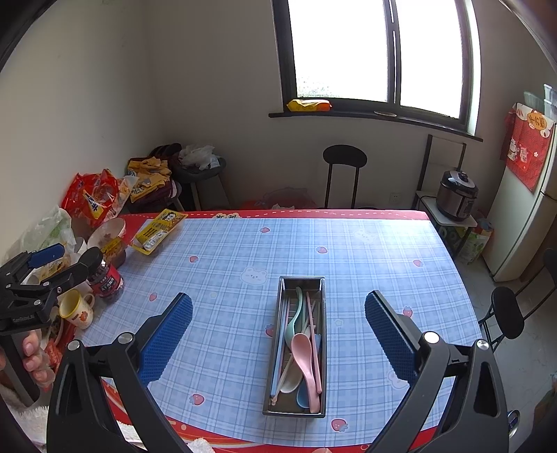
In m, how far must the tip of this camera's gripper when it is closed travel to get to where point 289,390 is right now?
0.273

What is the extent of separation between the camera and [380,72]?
95.9 cm

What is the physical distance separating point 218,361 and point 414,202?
63.25 inches

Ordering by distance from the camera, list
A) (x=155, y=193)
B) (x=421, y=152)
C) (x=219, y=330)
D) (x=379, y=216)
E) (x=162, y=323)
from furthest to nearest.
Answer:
1. (x=421, y=152)
2. (x=155, y=193)
3. (x=379, y=216)
4. (x=219, y=330)
5. (x=162, y=323)

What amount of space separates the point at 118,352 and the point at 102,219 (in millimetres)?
909

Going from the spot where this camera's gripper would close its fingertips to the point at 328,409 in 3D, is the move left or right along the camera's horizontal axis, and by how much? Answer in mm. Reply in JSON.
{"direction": "right", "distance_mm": 86}

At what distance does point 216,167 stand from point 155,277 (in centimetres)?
78.1

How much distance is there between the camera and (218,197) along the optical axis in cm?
146.2

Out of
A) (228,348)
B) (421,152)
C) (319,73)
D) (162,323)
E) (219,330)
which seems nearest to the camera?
(162,323)

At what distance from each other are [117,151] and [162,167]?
0.289 metres

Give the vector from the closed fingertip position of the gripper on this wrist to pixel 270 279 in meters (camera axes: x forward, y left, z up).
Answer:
(0.371, 0.017, -0.076)

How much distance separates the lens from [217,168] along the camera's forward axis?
1.141 meters

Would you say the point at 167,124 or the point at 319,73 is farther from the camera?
the point at 167,124

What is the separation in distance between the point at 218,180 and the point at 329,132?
0.779 meters

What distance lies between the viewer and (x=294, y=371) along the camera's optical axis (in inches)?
12.41

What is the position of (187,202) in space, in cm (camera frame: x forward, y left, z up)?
(120.9, 54.5, 17.8)

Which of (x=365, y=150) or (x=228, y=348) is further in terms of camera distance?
(x=365, y=150)

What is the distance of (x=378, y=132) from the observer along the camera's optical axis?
1.112 meters

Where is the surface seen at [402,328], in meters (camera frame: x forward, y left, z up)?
(0.073, -0.054, -0.042)

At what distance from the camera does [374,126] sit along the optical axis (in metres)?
1.094

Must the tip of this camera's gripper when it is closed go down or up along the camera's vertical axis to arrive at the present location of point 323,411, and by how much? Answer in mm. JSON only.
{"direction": "down", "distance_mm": 237}

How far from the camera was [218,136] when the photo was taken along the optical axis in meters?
1.237

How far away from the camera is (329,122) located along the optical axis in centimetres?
112.3

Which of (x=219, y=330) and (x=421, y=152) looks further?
(x=421, y=152)

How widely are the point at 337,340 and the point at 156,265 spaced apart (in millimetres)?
524

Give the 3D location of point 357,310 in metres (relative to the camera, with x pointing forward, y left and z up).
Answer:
(0.410, -0.169, -0.167)

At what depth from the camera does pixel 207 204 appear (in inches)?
59.70
